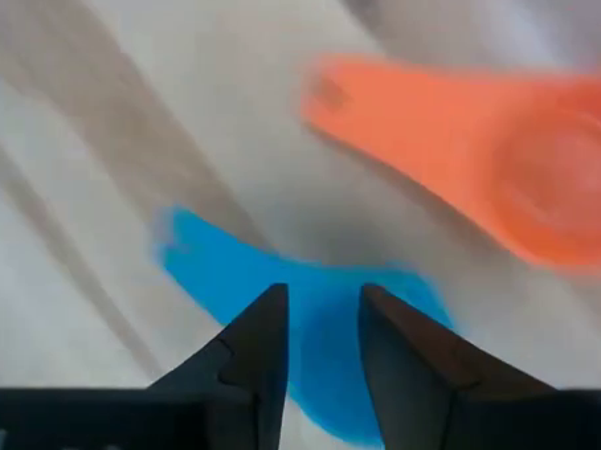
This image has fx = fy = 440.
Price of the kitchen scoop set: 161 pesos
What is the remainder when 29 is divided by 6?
The remainder is 5.
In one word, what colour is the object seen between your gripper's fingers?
Blue
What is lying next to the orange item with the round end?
A blue item with a handle is lying next to it.
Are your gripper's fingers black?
Yes, they are.
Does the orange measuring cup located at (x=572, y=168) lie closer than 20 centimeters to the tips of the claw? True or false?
True.
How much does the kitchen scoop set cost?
The kitchen scoop set costs 161 pesos.
